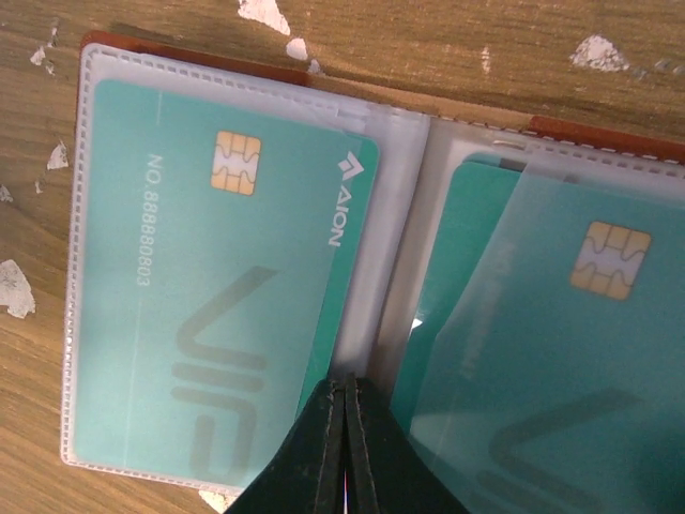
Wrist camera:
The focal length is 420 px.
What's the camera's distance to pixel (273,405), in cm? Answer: about 9.4 centimetres
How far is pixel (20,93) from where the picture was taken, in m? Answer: about 0.114 metres
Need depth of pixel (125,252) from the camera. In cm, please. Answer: about 8.9 centimetres
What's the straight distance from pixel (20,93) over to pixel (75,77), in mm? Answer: about 20 millimetres
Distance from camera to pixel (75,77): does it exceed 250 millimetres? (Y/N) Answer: N
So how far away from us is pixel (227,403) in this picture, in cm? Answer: about 9.5 centimetres
